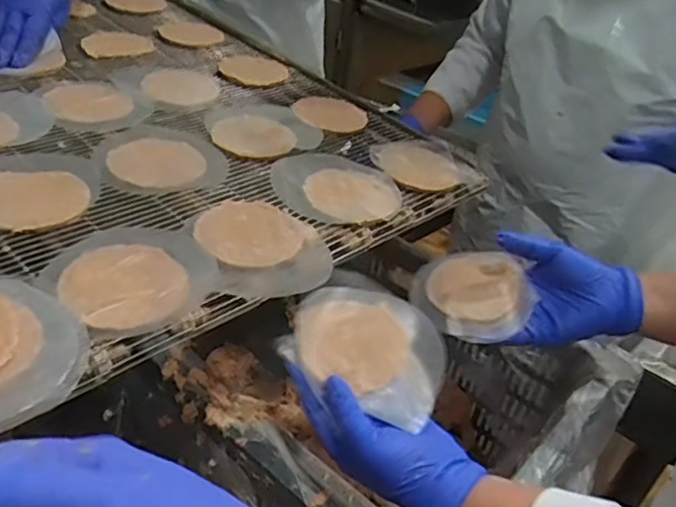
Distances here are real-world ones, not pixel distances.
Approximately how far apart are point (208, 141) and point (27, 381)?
33.6 cm

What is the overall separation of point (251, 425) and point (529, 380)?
0.378m

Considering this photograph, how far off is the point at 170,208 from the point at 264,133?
0.541 feet

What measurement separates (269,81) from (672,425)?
63.2 cm

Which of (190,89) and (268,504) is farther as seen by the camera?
(190,89)

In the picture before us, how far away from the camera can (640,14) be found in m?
0.750

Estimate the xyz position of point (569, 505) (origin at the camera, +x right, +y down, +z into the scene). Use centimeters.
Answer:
(14.1, 15.4, 38.3)

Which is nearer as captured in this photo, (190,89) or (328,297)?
(328,297)

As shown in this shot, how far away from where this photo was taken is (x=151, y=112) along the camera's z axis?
25.22 inches

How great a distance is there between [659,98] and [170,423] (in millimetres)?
693

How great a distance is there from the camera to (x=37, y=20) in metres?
0.679

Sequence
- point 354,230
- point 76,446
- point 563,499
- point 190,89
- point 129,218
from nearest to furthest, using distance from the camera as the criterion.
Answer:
point 76,446, point 563,499, point 129,218, point 354,230, point 190,89

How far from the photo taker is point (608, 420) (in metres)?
0.678

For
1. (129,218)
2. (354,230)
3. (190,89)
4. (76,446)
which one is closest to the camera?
(76,446)

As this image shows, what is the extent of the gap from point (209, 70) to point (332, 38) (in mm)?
1534

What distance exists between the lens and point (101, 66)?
0.708 m

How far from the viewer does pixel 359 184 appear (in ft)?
1.959

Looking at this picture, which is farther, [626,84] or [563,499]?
[626,84]

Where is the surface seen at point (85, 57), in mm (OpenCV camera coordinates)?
(-305, -236, 721)

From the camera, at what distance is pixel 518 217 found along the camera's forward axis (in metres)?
0.947

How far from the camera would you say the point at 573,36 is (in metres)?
0.833

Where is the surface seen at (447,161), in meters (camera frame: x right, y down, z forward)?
(0.117, -0.099, 0.668)

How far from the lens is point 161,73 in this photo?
69.9 cm
